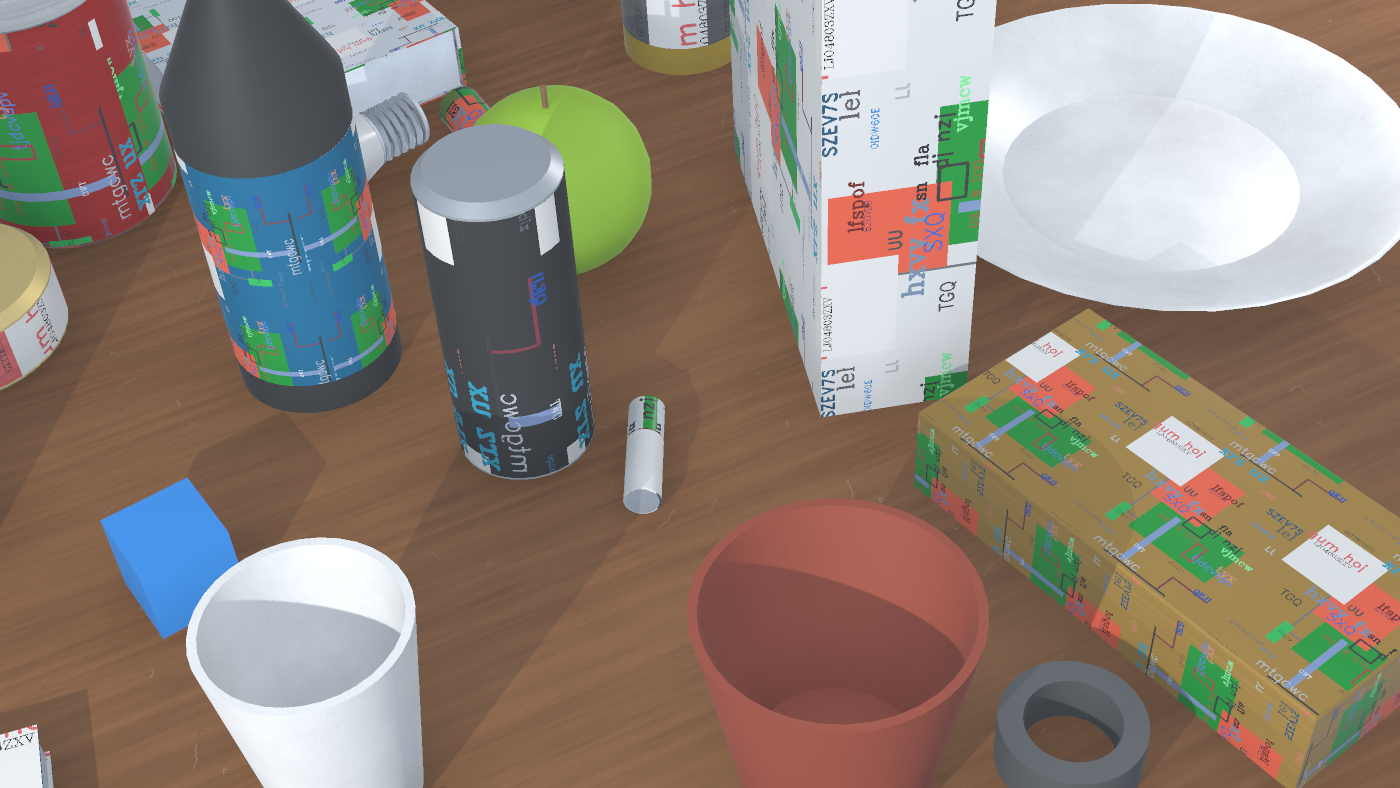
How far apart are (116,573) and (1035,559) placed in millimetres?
336

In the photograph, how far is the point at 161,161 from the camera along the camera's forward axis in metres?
0.824

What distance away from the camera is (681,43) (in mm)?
884

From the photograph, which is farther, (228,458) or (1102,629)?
(228,458)

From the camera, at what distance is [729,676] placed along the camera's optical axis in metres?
0.582

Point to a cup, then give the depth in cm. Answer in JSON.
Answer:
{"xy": [837, 644], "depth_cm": 60.8}

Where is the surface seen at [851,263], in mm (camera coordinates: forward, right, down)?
(667, 55, -48)

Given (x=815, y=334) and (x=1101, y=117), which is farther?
(x=1101, y=117)

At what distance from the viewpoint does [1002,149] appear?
2.734ft

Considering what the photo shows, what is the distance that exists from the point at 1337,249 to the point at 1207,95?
130mm

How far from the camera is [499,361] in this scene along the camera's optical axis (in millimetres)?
654

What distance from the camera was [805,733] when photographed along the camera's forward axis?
51.7cm

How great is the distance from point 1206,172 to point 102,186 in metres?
0.488

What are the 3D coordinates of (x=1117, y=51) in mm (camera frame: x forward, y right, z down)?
(872, 199, -164)

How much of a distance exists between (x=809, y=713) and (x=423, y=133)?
0.356 meters

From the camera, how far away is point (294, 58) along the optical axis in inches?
25.30

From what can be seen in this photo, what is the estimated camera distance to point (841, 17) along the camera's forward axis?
0.594m

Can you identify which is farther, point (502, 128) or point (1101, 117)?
point (1101, 117)
